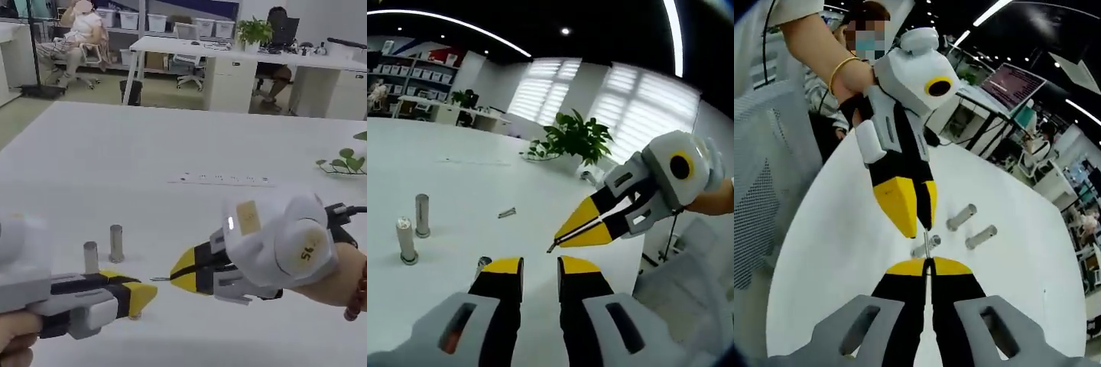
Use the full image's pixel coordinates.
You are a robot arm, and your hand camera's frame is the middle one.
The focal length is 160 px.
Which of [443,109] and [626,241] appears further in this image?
[443,109]

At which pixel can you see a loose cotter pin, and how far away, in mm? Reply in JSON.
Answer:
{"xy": [505, 212], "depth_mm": 336}

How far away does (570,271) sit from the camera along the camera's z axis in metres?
0.084

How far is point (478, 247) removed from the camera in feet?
0.715

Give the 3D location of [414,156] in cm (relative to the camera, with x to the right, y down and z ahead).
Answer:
(-39.7, -8.3, 34.4)

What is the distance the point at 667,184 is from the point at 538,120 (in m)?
3.626

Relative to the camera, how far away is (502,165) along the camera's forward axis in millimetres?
594

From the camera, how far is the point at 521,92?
3.834 m

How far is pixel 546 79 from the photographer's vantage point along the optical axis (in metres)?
3.355

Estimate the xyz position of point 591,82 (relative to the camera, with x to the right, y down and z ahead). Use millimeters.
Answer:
(817, -1917, 2600)

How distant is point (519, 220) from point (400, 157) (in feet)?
1.264

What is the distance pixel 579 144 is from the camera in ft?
2.871

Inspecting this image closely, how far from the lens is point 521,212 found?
36.7 cm

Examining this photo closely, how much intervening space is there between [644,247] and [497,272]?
2.554 m

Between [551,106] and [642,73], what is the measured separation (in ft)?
6.781

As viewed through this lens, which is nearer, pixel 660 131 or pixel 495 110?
pixel 660 131

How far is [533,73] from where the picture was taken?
11.909 feet
